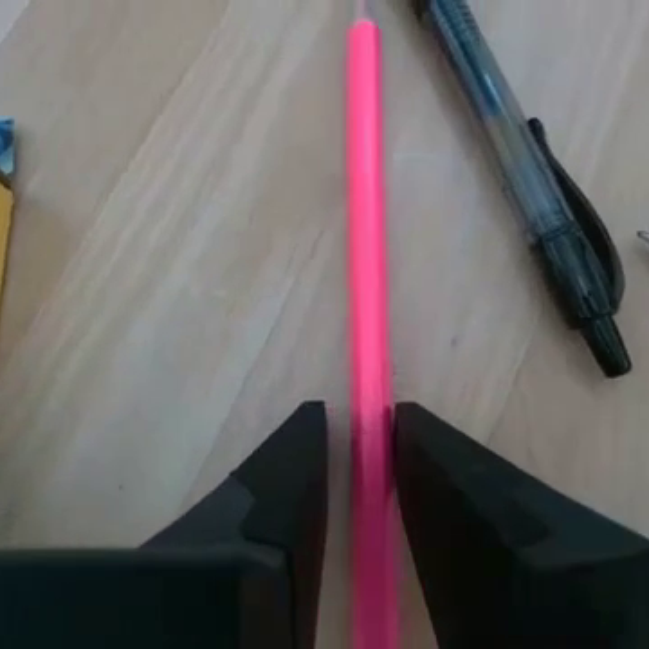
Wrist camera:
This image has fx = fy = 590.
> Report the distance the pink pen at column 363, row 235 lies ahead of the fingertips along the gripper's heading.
In the gripper's forward direction, the gap from the tips to the pink pen at column 363, row 235 measures 0.009 m.
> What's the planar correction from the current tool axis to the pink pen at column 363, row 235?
The alignment correction needed for the pink pen at column 363, row 235 in the gripper's frame is 0.001 m to the left and 0.035 m up.
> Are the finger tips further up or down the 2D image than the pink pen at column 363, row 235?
In the 2D image, the finger tips appear further down.
